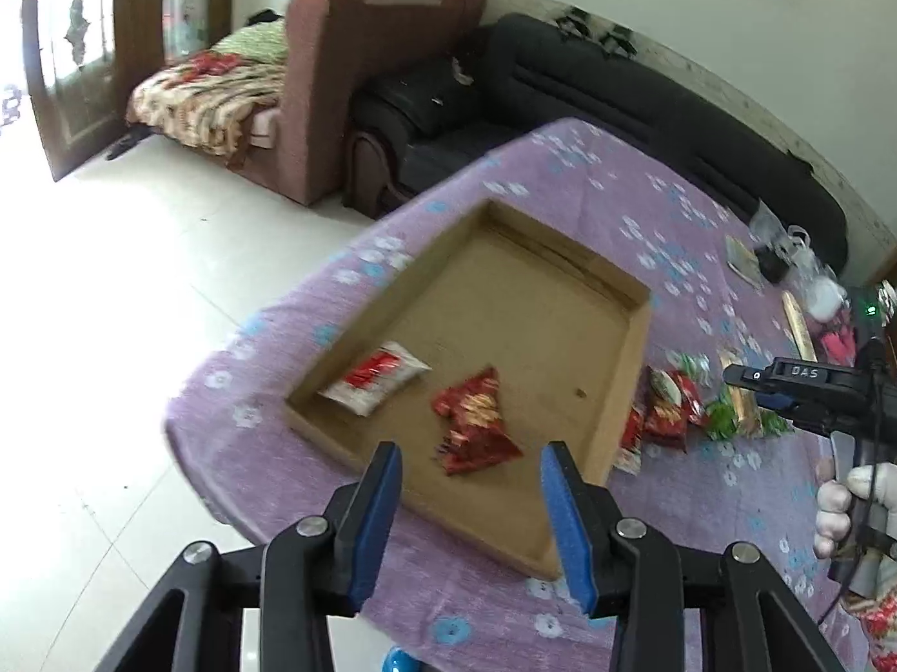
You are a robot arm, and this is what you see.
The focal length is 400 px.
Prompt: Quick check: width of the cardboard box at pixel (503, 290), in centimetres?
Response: 21.3 centimetres.

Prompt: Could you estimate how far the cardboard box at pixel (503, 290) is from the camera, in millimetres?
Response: 371 millimetres.

